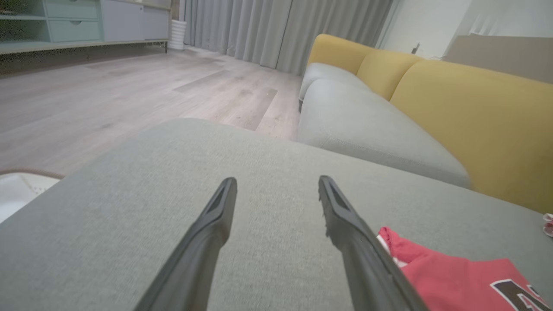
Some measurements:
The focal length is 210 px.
Q1. does pixel (46, 211) sit further than 400 millimetres away from the lens
A1. No.

Q2. Are the camera and pixel (257, 290) separated by more than 80 millimetres?
A2. Yes.

Q3. From this vantage point, how far off is pixel (111, 61)? A rough figure will do.
A3. 1869 millimetres.

Q4. Length of the straight line joining pixel (375, 152) and pixel (243, 54)? A rough figure will do.
A4. 3548 millimetres.

Q5. Estimate how far from the lens pixel (375, 152) is. A rough figure will do.
A5. 664 millimetres.

